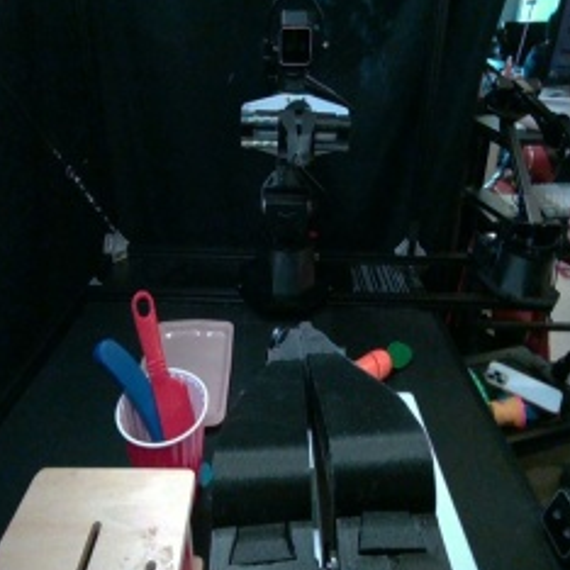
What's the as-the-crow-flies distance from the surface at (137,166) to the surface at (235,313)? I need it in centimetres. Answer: about 40 centimetres
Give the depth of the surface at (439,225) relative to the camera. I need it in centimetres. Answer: about 95 centimetres
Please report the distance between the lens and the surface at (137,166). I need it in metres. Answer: about 0.94 metres
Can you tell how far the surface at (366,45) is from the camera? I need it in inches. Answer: about 34 inches
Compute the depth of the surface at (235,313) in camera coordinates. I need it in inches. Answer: about 31 inches
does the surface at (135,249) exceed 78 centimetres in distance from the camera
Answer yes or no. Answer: yes
